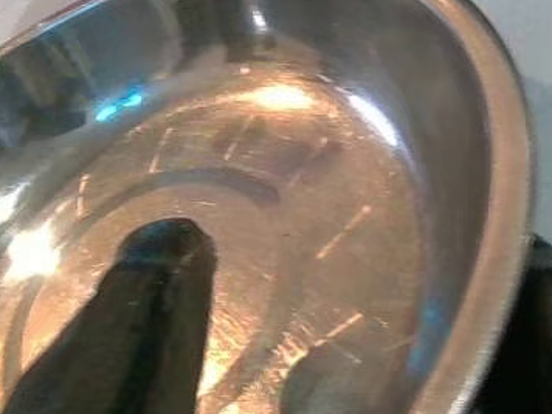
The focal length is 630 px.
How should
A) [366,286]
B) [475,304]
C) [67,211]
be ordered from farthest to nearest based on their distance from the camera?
[67,211] > [366,286] > [475,304]

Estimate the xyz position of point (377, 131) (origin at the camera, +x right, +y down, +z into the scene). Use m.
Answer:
(0.023, -0.017, 0.142)

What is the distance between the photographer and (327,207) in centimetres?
13.8

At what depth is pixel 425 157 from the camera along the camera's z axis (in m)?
0.126

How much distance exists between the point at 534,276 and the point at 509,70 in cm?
3.4

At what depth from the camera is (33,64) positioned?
181 millimetres

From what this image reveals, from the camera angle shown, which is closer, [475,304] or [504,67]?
[475,304]

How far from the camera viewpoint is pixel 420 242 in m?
0.120

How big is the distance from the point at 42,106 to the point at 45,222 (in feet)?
0.111

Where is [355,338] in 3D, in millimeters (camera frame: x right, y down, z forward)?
(15, 24, 115)

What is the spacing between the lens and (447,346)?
0.068 m

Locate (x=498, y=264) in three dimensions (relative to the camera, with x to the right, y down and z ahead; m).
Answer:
(0.026, 0.007, 0.071)

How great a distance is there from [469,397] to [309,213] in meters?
0.079

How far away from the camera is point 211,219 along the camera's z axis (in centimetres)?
15.5

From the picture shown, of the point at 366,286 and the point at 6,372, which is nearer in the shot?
the point at 366,286

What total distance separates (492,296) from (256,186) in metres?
0.091

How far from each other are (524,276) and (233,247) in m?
0.075

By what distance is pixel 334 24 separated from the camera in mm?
144

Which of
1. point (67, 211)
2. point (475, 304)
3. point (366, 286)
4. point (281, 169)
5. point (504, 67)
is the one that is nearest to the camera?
point (475, 304)

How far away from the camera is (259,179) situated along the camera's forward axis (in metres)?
0.155

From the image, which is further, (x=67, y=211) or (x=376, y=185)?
(x=67, y=211)

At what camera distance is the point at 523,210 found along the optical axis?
0.250ft
